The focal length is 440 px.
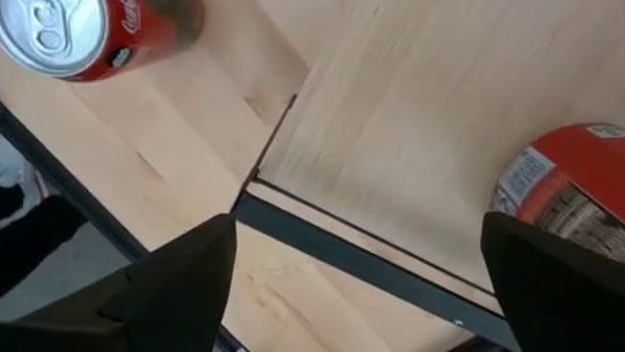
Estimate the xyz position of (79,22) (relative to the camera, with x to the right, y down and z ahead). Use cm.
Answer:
(-9.9, -6.5, 18.4)

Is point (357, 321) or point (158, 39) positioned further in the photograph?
point (357, 321)

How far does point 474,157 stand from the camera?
168mm

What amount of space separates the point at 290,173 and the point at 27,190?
130.8 centimetres

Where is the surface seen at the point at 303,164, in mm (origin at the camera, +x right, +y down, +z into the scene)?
(-3, -5, 173)

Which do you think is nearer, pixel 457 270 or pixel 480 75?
pixel 480 75

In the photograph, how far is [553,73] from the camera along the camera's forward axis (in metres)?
0.154

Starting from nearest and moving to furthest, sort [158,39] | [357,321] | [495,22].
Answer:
1. [495,22]
2. [158,39]
3. [357,321]

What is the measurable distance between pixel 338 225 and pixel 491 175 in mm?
63

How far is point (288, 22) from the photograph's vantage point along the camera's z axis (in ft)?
0.963

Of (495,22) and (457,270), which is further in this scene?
(457,270)

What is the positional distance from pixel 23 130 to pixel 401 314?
1.105ft

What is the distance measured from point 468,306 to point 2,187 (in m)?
1.353

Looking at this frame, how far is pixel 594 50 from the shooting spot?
0.150 metres

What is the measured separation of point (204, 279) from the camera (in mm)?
87

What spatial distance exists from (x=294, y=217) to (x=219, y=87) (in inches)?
7.56

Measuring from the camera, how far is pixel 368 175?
0.173 metres

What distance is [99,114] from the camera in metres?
0.329

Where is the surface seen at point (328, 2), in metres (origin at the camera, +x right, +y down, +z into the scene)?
(0.011, -0.116, 0.286)

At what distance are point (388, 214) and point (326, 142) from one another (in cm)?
4.0

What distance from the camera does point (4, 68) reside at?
32.1 cm

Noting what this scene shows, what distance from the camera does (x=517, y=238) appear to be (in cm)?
9.0

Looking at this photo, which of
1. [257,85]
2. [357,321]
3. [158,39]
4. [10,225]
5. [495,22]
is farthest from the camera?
[10,225]
